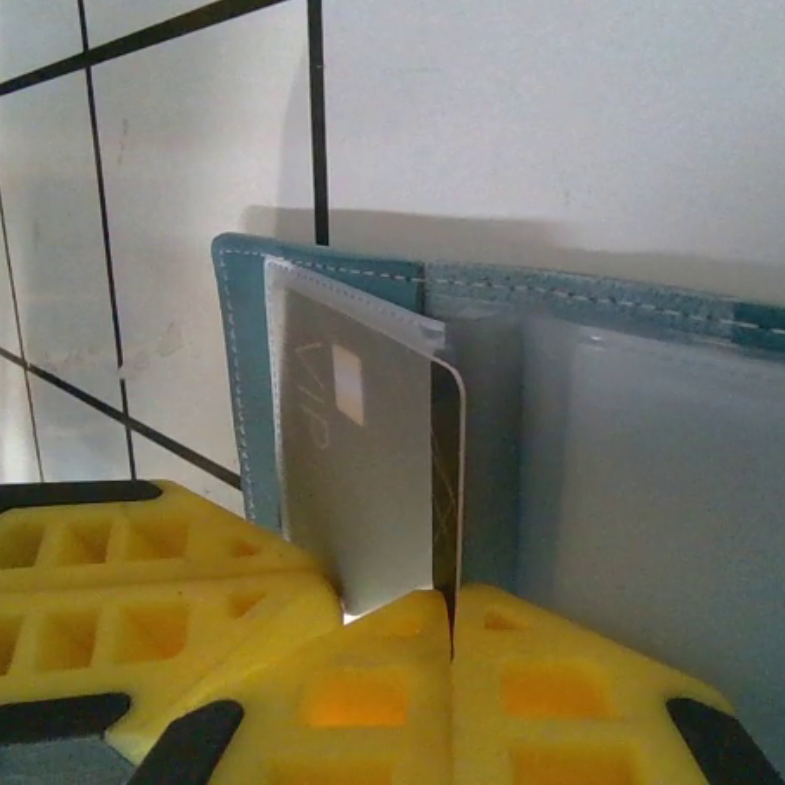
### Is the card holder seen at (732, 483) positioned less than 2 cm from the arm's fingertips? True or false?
false

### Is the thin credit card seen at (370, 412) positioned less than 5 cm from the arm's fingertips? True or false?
true

